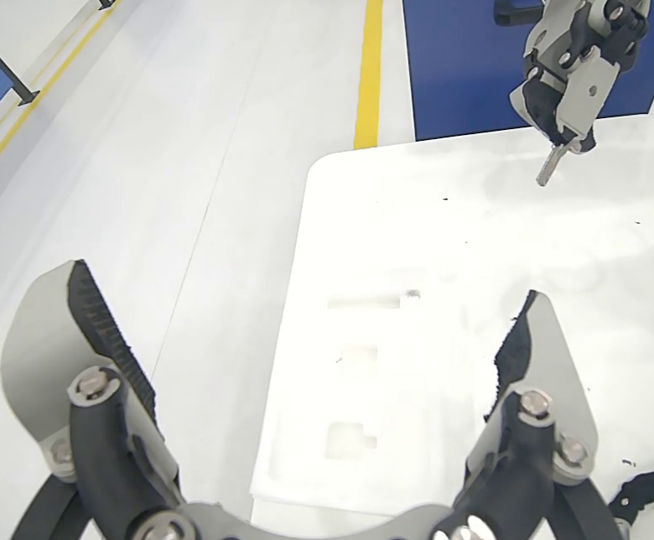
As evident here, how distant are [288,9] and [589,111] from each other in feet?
9.42

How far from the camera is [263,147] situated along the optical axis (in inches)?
72.07

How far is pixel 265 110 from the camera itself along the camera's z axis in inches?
78.85

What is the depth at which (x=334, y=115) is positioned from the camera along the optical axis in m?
1.86

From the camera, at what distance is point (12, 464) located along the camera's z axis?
1.22 metres

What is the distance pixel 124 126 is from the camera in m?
2.27

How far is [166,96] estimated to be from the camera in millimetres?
2338

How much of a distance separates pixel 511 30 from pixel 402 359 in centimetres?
52.5

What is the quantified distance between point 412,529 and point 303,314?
0.47 metres

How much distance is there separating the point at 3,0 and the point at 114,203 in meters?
2.30

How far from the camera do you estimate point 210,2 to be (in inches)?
118.12

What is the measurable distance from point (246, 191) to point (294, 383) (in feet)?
4.38

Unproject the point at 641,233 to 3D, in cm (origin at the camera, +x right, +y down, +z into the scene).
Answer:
(41.0, -4.8, 51.4)

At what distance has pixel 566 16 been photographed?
0.25 m

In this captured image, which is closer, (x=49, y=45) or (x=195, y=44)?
(x=195, y=44)

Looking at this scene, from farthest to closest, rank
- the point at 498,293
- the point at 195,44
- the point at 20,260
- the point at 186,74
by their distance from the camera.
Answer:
the point at 195,44
the point at 186,74
the point at 20,260
the point at 498,293

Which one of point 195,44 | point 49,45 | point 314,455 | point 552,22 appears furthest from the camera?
point 49,45

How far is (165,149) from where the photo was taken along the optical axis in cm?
202.1

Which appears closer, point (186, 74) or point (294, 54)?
point (294, 54)

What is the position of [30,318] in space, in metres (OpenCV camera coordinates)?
(-0.070, 0.011, 0.091)

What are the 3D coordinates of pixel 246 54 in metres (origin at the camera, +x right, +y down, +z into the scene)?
(-0.485, -1.288, 2.383)

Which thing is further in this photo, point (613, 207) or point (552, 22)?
point (613, 207)

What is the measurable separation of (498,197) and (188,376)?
1.06 m
